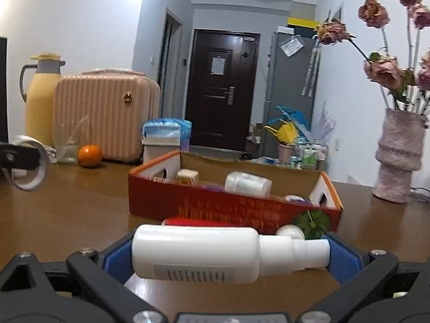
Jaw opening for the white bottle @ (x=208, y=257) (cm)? 2 centimeters
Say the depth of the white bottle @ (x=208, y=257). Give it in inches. 4 inches
